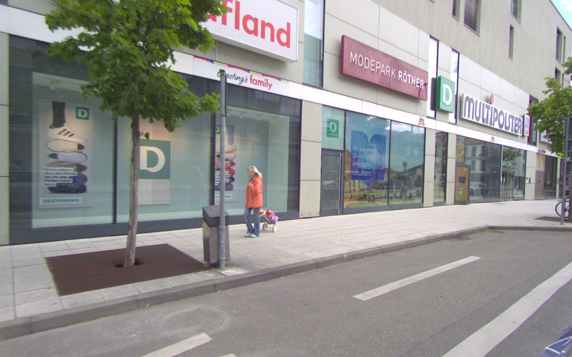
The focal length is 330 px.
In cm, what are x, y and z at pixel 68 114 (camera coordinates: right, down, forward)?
(-494, -141, 765)

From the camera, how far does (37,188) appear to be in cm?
733

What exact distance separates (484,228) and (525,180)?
18976mm

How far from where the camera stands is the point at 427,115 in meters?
15.5

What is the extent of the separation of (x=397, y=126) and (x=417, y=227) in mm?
5583

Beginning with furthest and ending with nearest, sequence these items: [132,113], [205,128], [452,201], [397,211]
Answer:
[452,201] > [397,211] > [205,128] > [132,113]

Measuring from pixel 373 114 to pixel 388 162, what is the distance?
209 centimetres

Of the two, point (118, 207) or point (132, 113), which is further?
point (118, 207)

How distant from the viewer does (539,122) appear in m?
13.5

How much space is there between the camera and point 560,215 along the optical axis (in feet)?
45.4

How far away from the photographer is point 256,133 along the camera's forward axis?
10954 millimetres

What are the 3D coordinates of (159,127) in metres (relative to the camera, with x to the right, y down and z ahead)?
(-3.37, -1.31, 8.96)

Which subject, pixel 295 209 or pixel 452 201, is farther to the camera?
pixel 452 201

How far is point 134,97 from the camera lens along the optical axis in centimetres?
468

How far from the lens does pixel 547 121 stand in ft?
42.7

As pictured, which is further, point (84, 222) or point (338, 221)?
point (338, 221)

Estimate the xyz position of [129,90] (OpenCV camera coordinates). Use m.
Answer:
(-2.17, -1.18, 4.65)

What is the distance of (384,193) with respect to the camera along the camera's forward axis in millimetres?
13522

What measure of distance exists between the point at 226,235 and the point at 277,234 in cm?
121

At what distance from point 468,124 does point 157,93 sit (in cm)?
1796

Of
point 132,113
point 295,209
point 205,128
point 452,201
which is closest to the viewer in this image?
point 132,113

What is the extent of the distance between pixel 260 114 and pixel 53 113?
5.17 meters

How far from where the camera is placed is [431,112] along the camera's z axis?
16381 mm
